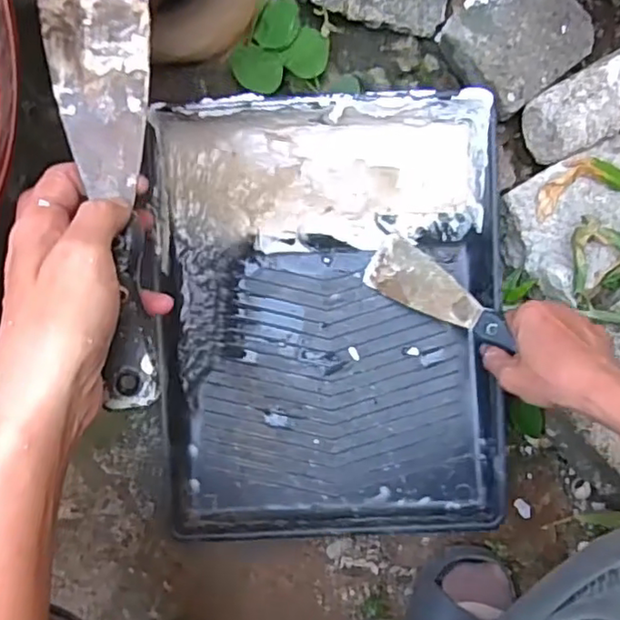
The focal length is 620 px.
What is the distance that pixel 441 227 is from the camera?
1.799 feet

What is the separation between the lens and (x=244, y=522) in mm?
520

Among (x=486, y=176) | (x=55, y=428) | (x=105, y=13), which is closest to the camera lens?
(x=55, y=428)

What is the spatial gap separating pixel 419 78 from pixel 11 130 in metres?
0.43

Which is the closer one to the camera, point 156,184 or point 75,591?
point 156,184

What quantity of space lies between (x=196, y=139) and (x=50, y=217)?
10.92 inches

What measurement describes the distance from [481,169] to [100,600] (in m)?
0.51

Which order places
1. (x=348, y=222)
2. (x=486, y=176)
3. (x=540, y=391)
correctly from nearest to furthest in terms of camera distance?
1. (x=540, y=391)
2. (x=486, y=176)
3. (x=348, y=222)

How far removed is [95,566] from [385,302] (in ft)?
1.17

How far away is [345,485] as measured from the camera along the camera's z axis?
20.81 inches

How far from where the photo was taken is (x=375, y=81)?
23.81 inches

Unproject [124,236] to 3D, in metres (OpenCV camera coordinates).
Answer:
(-0.092, -0.036, 0.314)

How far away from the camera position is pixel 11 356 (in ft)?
0.80

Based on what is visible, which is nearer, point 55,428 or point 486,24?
point 55,428

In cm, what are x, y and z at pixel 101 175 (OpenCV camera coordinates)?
(-10.3, -6.6, 31.4)

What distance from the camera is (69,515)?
1.861 ft

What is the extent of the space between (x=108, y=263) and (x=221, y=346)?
0.28 meters

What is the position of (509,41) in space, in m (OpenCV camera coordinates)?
(0.185, -0.247, 0.576)

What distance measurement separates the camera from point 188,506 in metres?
0.53

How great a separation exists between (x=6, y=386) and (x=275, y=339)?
1.032 feet

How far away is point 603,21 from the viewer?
2.063ft

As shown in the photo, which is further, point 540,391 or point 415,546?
point 415,546

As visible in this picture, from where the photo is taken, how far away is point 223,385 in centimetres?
54.0
